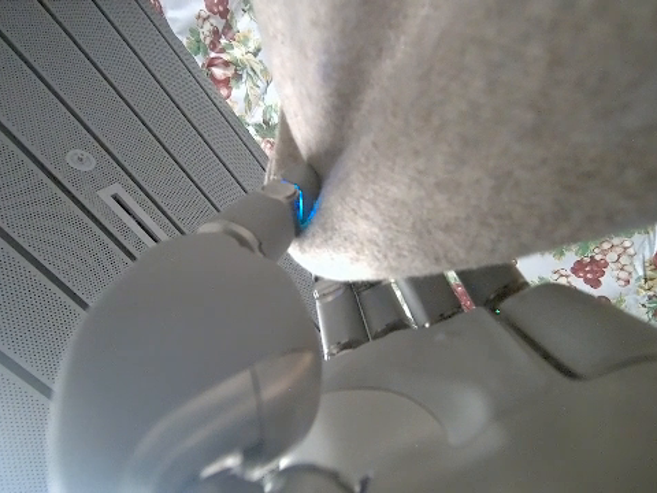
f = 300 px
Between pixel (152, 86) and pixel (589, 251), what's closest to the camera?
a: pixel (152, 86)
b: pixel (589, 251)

b: pixel (589, 251)

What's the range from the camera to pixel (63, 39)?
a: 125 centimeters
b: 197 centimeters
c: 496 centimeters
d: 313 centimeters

a: 125 centimeters

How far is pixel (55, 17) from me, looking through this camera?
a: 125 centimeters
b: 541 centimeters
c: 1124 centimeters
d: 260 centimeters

a: 125 centimeters

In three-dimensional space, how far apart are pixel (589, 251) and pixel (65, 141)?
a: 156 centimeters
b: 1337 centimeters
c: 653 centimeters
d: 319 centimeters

a: 156 centimeters

